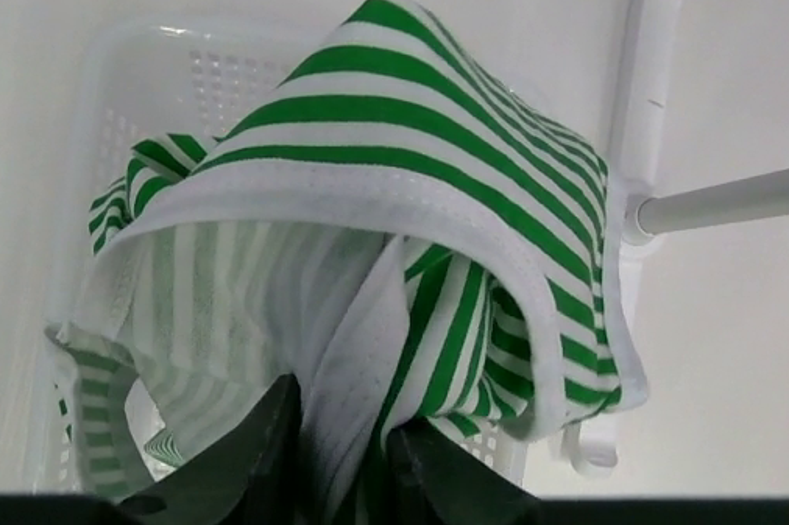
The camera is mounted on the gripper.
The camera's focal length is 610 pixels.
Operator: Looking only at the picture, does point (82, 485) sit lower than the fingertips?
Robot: yes
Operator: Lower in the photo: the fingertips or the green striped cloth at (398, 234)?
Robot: the fingertips
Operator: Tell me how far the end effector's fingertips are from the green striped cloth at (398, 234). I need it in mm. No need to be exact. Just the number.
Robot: 61
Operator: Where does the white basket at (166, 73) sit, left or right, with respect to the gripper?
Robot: left
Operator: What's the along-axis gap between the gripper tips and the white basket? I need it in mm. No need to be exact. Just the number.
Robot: 240
